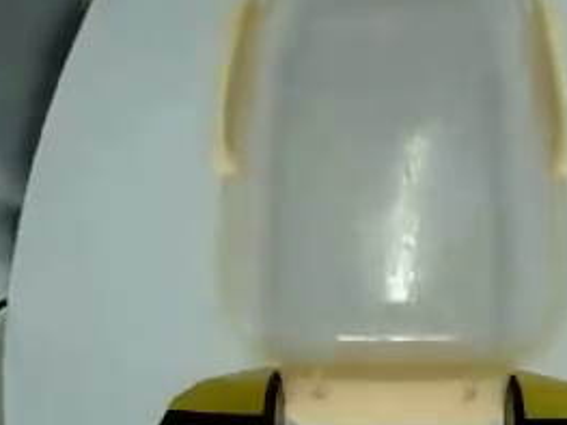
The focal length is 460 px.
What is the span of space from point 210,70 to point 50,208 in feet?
0.40

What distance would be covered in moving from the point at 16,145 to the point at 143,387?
17.7cm

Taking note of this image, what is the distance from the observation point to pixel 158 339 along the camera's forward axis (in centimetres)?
21.0

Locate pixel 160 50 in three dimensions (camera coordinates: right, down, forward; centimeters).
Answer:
(-7.7, -9.4, 25.7)

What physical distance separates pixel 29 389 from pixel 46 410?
17 mm

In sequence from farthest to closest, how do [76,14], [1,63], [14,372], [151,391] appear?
[76,14], [1,63], [14,372], [151,391]

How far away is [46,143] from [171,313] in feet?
0.46

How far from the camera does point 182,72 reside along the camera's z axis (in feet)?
0.81

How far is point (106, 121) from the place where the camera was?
0.823ft

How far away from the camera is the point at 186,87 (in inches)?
9.61

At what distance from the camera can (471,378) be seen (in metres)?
0.11

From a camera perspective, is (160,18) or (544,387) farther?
(160,18)

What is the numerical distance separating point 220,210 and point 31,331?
136 millimetres

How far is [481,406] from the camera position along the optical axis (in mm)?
105

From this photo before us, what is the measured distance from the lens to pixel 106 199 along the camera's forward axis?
23.6 centimetres

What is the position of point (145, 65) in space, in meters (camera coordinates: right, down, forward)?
(-0.086, -0.084, 0.256)

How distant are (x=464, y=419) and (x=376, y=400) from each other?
0.081 feet

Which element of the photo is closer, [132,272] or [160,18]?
[132,272]

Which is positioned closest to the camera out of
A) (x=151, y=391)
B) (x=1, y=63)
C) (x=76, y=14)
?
(x=151, y=391)

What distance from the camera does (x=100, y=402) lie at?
208 millimetres

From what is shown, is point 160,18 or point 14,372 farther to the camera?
point 160,18

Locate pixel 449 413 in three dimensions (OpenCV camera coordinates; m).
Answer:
(0.041, 0.054, 0.107)

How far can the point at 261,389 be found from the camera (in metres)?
0.10
